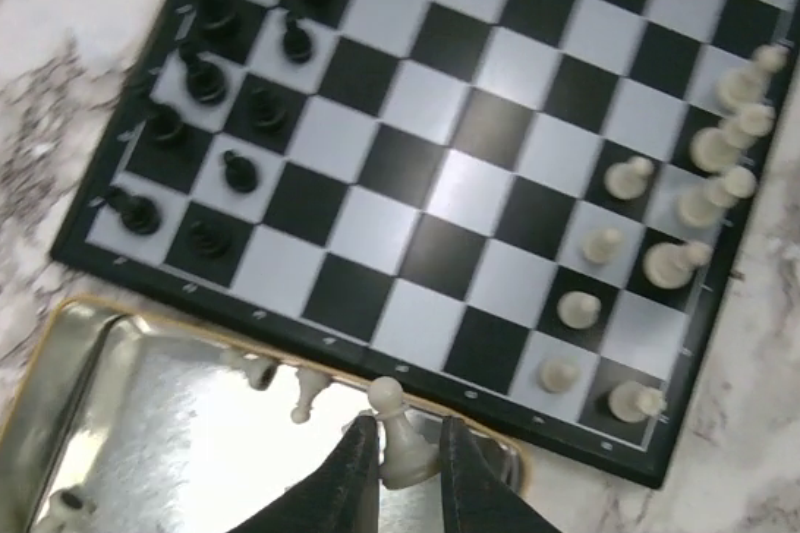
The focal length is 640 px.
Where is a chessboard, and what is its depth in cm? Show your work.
Position in the image: (347, 194)
Edges: (147, 44), (739, 242)
Size in the image = √((739 − 147)² + (242 − 44)²) = 624 px
Real size ≈ 27.8 cm
Depth = focal length × real size ÷ size in the image = 640 × 27.8 ÷ 624 = 28.5 cm
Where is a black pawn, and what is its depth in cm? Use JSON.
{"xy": [132, 205], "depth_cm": 25.3}
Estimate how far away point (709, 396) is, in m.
0.30
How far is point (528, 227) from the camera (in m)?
0.28
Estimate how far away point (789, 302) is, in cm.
30.3
